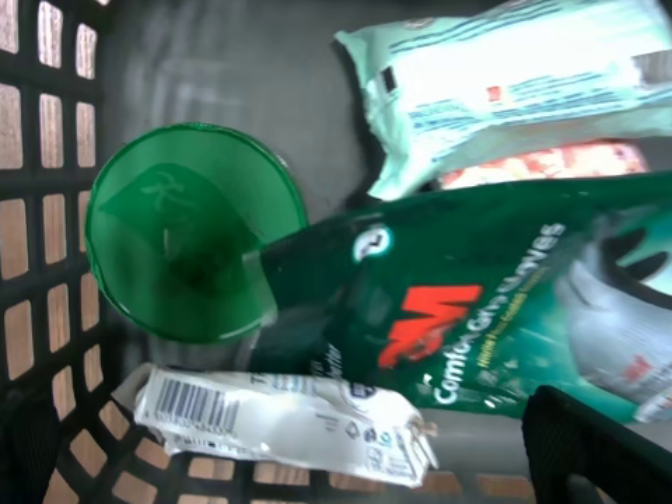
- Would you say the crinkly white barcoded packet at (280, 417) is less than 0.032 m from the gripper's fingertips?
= No
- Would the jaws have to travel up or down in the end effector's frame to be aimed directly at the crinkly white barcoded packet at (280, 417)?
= Down
